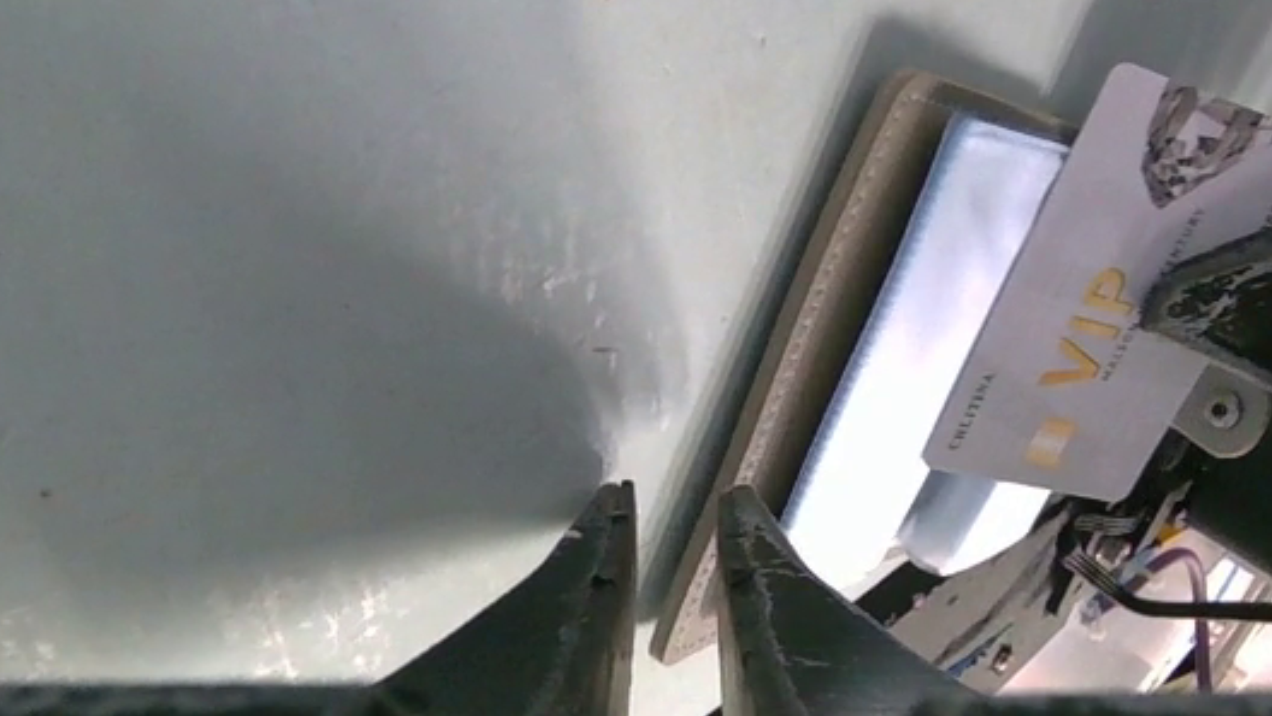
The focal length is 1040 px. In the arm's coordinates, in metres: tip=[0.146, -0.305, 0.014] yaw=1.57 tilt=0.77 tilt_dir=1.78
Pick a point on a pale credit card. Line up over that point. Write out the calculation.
Pale credit card: at (1193, 172)
Going straight down, the gripper lands at: (637, 481)
Offset right in the picture: about 0.119 m
Offset up in the picture: about 0.014 m
Picture right, in the arm's axes = (cos(yaw), sin(yaw)) = (cos(1.57), sin(1.57)) = (0.001, 1.000)
Picture up, in the arm's axes = (-sin(yaw), cos(yaw)) = (-1.000, 0.001)
Move = offset right * picture right + offset up * picture up = 0.119 * (0.001, 1.000) + 0.014 * (-1.000, 0.001) = (-0.014, 0.119) m
New position = tip + move = (0.146, -0.305) + (-0.014, 0.119) = (0.132, -0.186) m
Length of the move = sqrt((-0.014)^2 + 0.119^2) = 0.120 m
Already lined up (within 0.02 m)? 0.120 >= 0.02, so no
